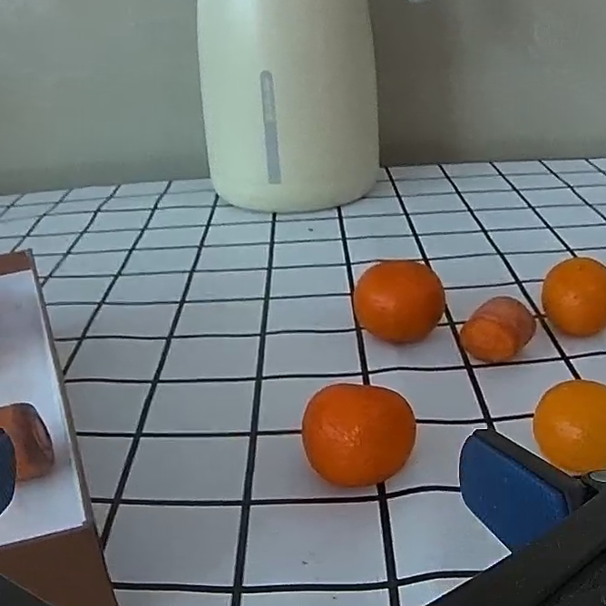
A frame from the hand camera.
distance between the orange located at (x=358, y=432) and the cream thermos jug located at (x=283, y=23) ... 31 cm
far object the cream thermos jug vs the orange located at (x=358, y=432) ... The cream thermos jug
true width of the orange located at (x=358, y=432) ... 4 cm
